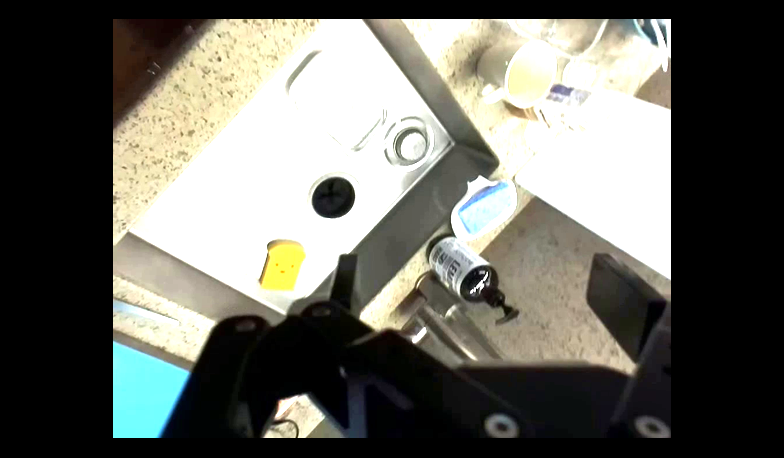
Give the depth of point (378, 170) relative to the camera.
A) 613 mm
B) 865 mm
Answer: B
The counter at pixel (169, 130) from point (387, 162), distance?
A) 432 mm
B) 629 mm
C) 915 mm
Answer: A
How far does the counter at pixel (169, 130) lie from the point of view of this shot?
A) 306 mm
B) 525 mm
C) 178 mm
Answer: B
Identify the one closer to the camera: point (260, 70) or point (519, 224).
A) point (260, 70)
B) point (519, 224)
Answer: A
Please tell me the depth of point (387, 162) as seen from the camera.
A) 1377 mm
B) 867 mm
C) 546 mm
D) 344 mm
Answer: B
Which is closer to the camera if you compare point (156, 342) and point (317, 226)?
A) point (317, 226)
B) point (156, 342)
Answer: B
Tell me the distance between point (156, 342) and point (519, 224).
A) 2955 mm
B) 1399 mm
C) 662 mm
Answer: C
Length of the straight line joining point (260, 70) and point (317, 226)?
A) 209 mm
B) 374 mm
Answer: B
